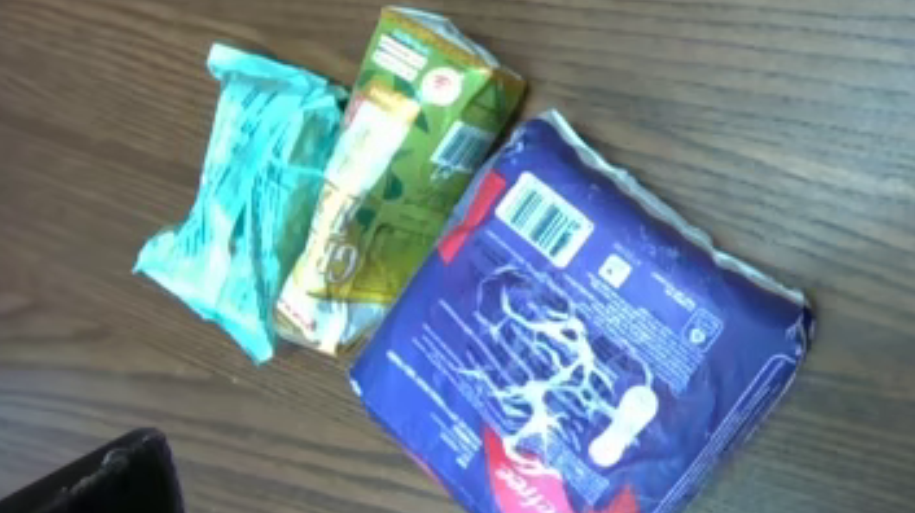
> Camera's view: is rightward or leftward the way to push the pale green packet @ (216, 260) so it ends up touching the barcode @ (532, 211)?
(A) rightward
(B) leftward
A
> If this image were rotated 180 degrees, on which side of the pale green packet @ (216, 260) would the purple packet @ (584, 353) be, left or right?
(A) right
(B) left
B
